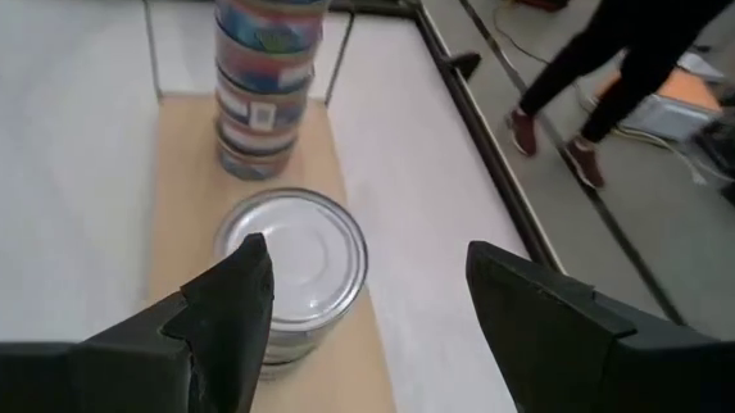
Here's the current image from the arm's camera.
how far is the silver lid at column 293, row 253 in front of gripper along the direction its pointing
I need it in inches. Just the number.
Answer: 4.3
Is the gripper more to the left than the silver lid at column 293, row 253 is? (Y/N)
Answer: N
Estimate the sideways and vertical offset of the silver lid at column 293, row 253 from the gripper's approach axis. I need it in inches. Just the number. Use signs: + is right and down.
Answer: [-1.4, 2.5]
